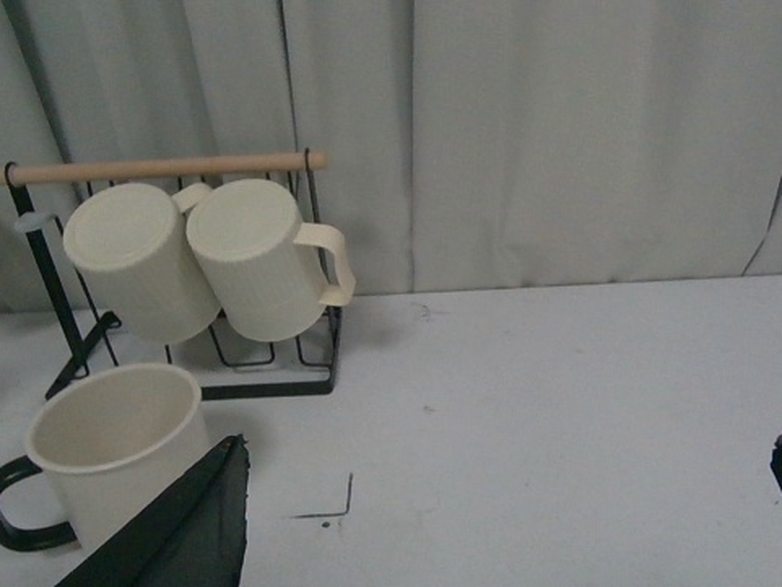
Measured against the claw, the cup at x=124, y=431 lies left.
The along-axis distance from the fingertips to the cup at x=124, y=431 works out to 249 millimeters.
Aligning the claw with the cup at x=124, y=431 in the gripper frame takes 215 millimeters left and 225 millimeters down.
